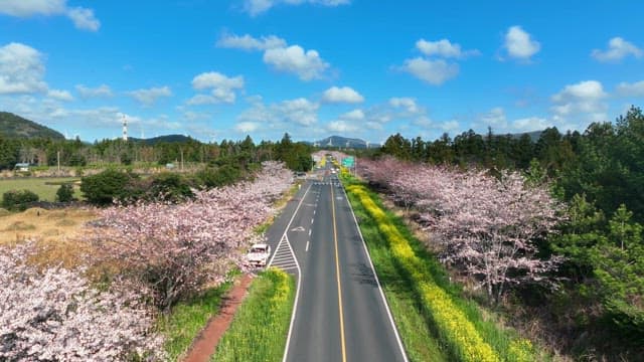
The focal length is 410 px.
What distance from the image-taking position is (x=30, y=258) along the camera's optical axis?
20.0 m

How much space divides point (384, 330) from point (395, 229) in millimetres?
22154

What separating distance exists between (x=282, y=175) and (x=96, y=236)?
5899 centimetres

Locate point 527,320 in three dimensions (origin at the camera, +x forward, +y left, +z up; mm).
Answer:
(22766, -11468, -7767)

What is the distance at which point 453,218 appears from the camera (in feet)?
89.4

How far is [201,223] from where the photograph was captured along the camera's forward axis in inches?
760

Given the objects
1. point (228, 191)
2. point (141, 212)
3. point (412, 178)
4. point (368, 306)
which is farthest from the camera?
point (412, 178)

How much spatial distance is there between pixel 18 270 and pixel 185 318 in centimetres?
914

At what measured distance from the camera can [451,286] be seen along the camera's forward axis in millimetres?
25922

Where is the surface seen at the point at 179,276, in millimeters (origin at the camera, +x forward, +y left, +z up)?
(19453, 6781, -4528)

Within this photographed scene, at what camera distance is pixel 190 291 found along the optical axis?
2162 centimetres

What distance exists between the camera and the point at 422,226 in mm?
42250

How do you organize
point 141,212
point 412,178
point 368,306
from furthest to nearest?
1. point 412,178
2. point 368,306
3. point 141,212

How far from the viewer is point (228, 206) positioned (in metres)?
33.6

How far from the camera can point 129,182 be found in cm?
5862

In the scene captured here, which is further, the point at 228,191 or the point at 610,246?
the point at 228,191

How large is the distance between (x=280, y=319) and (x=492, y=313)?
39.0 feet

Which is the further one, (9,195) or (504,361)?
(9,195)

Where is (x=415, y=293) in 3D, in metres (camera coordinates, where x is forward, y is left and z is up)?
(24.81, -5.65, -6.82)

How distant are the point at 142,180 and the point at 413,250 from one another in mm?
44445

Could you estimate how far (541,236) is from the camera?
24.3 meters

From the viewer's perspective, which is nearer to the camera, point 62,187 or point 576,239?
point 576,239

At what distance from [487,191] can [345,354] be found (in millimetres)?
14879
